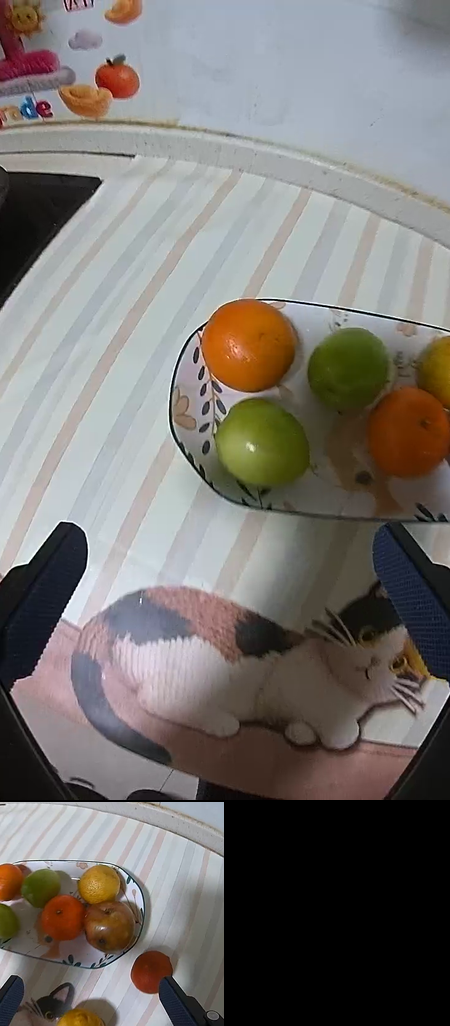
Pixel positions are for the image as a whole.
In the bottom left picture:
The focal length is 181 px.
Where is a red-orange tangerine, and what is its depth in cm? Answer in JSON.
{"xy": [151, 971], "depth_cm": 19.8}
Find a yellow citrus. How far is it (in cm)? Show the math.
Position in the image: (99, 884)
Opposite edges: (78, 887), (120, 880)
Size in pixels = √((120 - 78)² + (887 - 880)²) = 43 px
True size ≈ 5.8 cm
Distance = focal length · true size / size in pixels = 181 · 5.8 / 43 = 24.4 cm
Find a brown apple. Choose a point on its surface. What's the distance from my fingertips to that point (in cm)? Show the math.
Where the fingertips would meet: at (92, 978), depth ≈ 12.9 cm
Brown apple: at (110, 925), depth ≈ 19.2 cm
Forward = object depth - fingertip depth = 19.2 - 12.9 = 6.3 cm
Right of the fingertips ≈ 2.0 cm
Down from the fingertips ≈ -3.9 cm
Total distance = √(forward² + right² + down²) = √(6.3² + 2.0² + (-3.9)²) = 7.7 cm
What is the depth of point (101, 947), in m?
0.204
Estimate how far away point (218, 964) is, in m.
0.226
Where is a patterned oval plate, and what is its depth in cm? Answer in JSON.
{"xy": [137, 893], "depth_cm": 24.6}
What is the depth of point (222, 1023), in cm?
6.0
